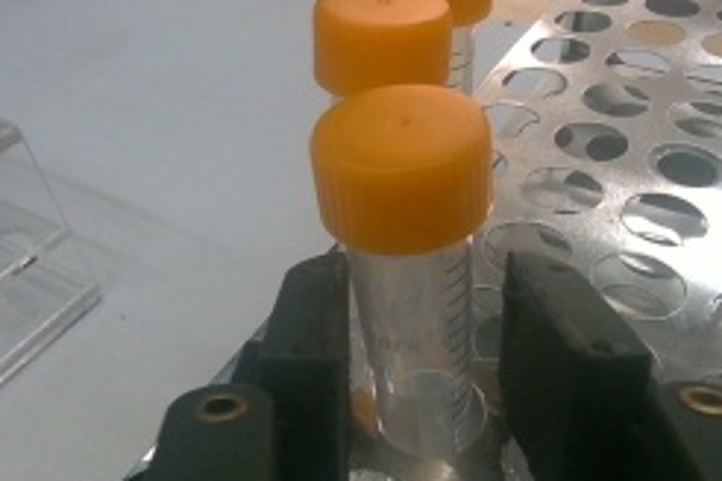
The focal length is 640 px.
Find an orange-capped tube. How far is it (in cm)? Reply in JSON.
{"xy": [380, 21], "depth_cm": 8.9}
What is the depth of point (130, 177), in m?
0.287
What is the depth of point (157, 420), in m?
0.199
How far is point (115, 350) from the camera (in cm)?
21.9
